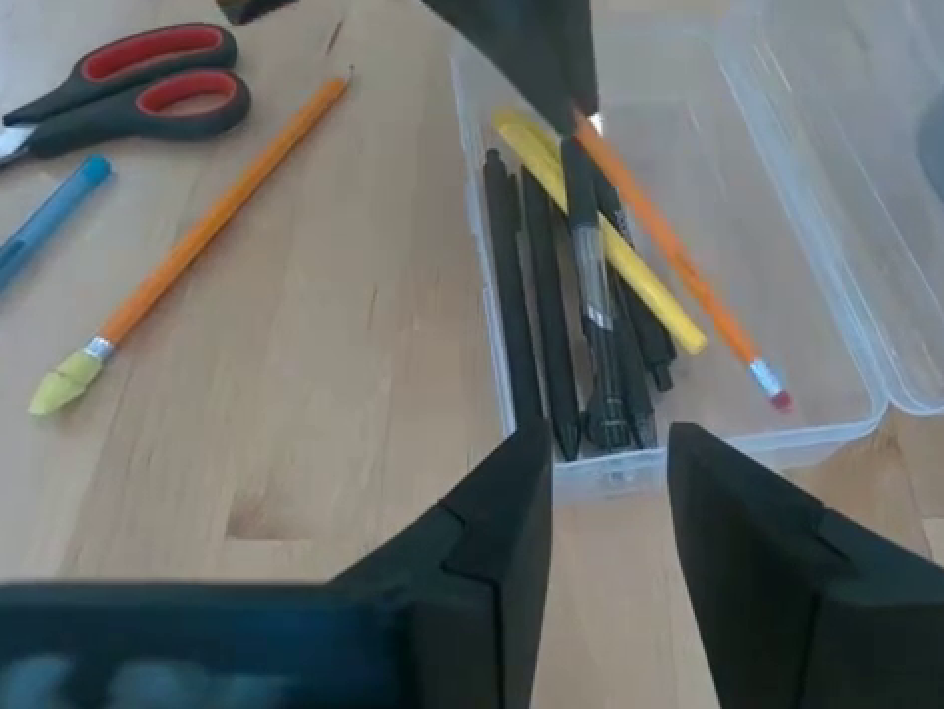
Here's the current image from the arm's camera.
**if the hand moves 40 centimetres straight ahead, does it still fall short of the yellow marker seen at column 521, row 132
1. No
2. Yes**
1. No

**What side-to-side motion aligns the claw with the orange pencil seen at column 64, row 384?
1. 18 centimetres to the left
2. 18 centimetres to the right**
1. 18 centimetres to the left

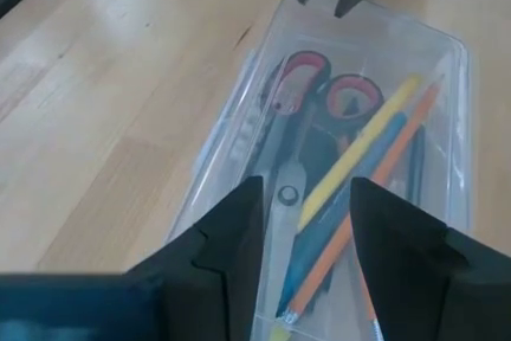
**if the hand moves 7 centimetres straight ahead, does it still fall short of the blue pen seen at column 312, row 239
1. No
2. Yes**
2. Yes

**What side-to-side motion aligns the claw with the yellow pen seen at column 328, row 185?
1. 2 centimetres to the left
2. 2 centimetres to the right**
2. 2 centimetres to the right

